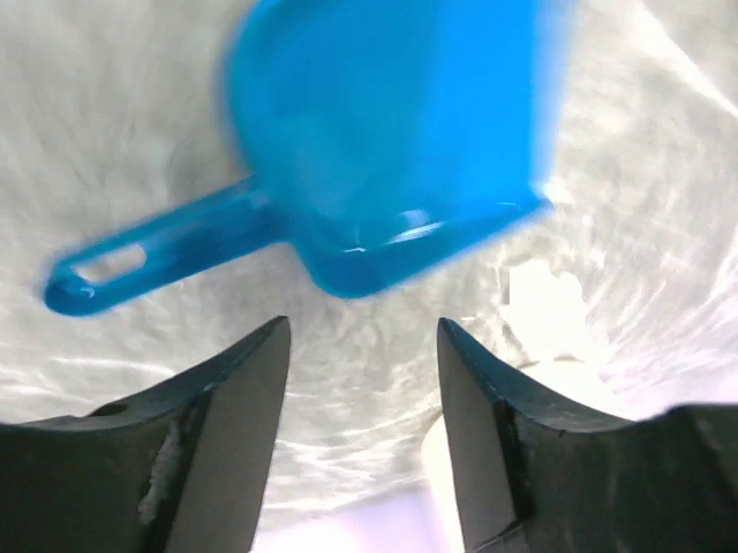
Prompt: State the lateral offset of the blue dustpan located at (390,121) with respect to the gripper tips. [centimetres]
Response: 1 cm right

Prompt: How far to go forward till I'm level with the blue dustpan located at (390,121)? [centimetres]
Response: 6 cm

